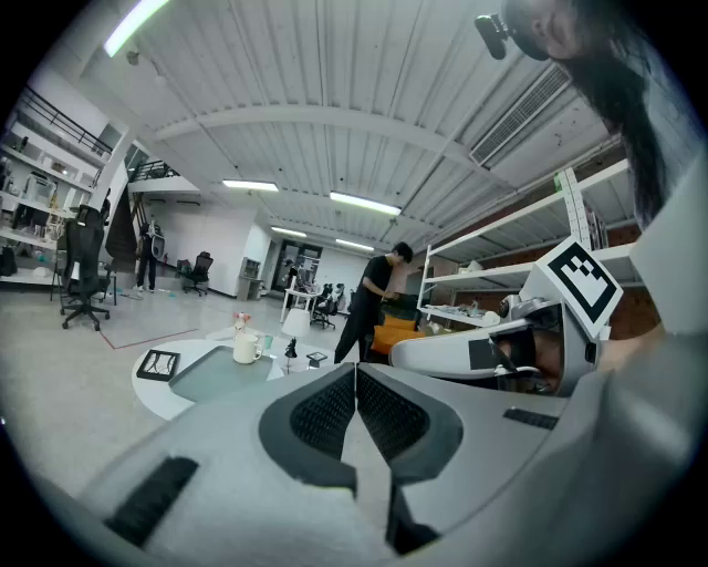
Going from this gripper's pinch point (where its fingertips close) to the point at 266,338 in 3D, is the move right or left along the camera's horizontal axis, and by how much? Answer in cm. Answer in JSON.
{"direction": "left", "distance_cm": 69.2}

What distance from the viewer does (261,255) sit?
526.1 centimetres

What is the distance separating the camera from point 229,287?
421.1cm

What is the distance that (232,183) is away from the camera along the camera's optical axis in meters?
2.477

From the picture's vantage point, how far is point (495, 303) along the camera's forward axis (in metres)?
1.669

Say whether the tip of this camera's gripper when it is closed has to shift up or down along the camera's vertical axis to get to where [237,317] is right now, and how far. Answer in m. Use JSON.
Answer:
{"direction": "down", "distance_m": 0.228}

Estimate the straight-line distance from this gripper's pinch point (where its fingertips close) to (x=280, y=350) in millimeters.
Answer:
1355

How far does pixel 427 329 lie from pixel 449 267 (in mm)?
1631

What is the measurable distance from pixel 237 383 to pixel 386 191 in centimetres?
321.6

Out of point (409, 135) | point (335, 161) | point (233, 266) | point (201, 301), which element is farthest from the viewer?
point (233, 266)

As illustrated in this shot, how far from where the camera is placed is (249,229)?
4365mm

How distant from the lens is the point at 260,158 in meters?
2.330

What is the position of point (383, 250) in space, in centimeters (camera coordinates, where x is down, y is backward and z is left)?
(-101.9, -545.2, -98.3)

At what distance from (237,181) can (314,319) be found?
364.7 cm

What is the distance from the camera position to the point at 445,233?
3.120m

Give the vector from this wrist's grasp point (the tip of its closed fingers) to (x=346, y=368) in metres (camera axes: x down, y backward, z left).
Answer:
(0.001, 0.013, 0.012)

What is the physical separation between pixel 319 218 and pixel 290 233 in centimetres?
110.4

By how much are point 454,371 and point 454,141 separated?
2350 millimetres

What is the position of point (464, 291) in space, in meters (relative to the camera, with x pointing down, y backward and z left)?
(0.158, -2.254, -1.666)

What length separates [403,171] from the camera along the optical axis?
2.171 metres

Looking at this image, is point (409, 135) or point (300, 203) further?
point (300, 203)

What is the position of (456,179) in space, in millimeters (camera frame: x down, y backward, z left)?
(-1486, -1996, -1499)

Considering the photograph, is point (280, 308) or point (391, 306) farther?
point (280, 308)

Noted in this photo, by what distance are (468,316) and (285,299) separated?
128.73 inches

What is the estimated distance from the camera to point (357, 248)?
5362mm

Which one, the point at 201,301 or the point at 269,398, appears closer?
the point at 269,398

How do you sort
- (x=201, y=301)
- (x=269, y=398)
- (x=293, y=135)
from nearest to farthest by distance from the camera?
1. (x=269, y=398)
2. (x=293, y=135)
3. (x=201, y=301)
